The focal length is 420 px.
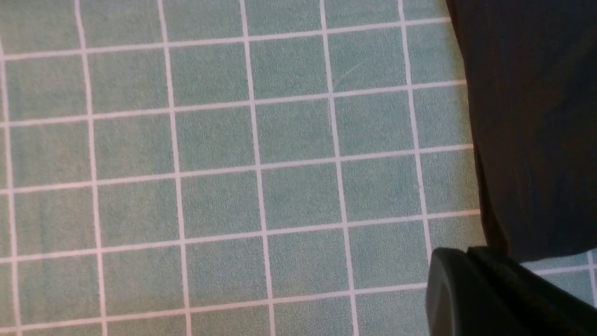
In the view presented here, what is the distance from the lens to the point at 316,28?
25.8cm

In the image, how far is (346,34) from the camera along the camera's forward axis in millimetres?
257

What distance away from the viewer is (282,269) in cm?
24.8

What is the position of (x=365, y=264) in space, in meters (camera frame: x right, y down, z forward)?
(0.038, 0.054, 0.249)

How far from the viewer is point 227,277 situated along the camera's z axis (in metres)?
0.246

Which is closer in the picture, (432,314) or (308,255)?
(432,314)

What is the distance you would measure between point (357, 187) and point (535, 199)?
0.334 ft

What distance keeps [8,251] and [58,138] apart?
0.072m

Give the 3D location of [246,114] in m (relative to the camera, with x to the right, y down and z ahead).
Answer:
(-0.032, -0.035, 0.254)

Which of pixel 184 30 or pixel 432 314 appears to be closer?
pixel 432 314

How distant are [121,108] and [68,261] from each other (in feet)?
0.308

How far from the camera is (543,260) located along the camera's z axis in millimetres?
252

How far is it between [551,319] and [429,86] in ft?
0.640

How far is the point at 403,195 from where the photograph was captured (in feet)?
0.829

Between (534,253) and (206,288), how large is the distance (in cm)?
19.0

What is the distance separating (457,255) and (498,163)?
0.532 ft

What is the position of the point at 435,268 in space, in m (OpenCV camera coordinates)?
(0.035, 0.025, 0.110)

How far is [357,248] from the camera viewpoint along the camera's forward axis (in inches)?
9.80

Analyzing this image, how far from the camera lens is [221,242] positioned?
0.813ft

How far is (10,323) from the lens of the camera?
0.797 feet
